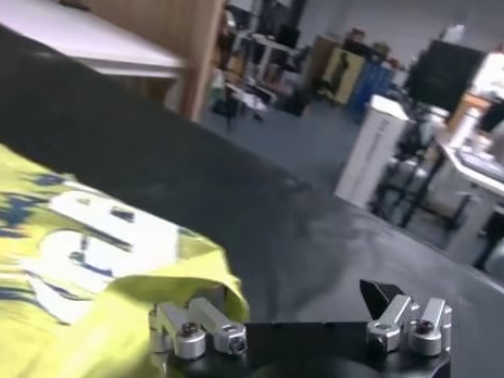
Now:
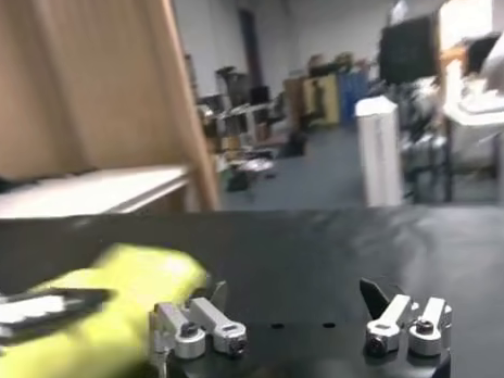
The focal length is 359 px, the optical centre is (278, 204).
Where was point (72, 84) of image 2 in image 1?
out of view
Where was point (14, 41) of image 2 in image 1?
out of view
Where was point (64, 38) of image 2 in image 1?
out of view
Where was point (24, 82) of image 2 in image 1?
out of view
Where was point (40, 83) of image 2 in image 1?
out of view
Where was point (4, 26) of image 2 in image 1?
out of view
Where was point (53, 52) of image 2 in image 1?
out of view
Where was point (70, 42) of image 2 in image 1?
out of view
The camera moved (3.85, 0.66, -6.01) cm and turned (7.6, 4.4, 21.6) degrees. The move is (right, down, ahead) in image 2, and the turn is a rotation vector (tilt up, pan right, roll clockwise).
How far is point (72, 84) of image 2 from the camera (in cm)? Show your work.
In image 1: out of view, so can't triangulate
Depth by eye ≈ 145.9 cm
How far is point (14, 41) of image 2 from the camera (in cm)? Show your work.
In image 1: out of view, so can't triangulate
Depth by eye ≈ 145.3 cm
